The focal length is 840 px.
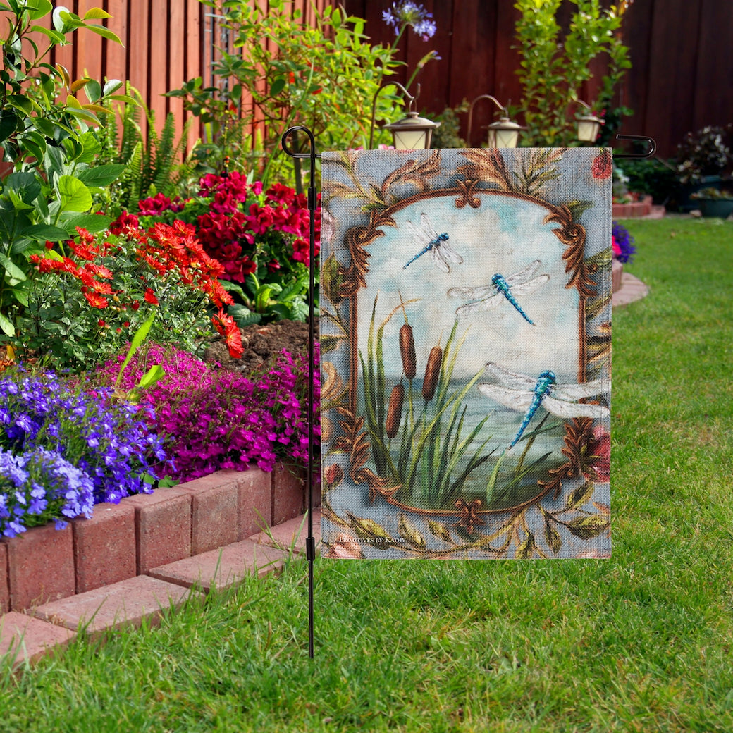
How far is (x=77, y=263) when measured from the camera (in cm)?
290

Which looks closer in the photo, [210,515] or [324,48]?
[210,515]

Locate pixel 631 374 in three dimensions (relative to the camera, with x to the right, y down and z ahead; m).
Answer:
(1.30, 0.04, 4.09)

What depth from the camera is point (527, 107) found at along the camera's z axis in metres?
10.6

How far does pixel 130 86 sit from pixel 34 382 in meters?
2.68

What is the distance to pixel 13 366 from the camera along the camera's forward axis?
2414 millimetres

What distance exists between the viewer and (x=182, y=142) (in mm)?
4672

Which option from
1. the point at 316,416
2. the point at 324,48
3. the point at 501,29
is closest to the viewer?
the point at 316,416

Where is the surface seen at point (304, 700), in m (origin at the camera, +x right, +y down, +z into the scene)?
(-0.12, 0.66, 1.66)

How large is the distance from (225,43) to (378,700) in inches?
207

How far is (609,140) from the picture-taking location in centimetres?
1075

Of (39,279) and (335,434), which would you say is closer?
(335,434)

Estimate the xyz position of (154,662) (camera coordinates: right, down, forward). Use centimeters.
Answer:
(-44, 62, 174)

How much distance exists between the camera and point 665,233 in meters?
9.46

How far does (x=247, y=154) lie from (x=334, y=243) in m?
3.48

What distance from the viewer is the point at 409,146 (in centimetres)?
425

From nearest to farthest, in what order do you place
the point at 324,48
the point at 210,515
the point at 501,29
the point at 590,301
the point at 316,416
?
the point at 590,301
the point at 210,515
the point at 316,416
the point at 324,48
the point at 501,29

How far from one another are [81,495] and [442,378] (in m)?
0.90

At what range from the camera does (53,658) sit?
1729 mm

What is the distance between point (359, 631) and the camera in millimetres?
1914

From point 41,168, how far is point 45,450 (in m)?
1.24

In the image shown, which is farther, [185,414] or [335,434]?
[185,414]

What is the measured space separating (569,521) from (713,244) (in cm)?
765
